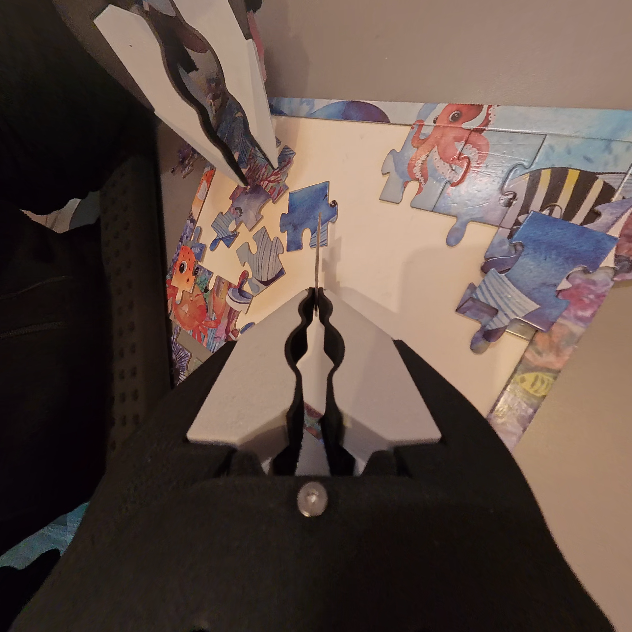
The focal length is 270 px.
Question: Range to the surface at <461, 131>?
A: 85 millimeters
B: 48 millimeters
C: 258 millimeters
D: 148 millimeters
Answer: D

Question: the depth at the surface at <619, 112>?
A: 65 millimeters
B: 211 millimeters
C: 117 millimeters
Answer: C

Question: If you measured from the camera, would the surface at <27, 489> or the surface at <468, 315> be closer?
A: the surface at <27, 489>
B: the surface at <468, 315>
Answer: B

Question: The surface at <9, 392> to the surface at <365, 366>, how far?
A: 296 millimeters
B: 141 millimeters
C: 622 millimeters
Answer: A

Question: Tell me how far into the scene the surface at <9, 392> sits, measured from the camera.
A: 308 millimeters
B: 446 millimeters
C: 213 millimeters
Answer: C

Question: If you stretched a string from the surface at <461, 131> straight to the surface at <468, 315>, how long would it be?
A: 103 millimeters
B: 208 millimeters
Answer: A

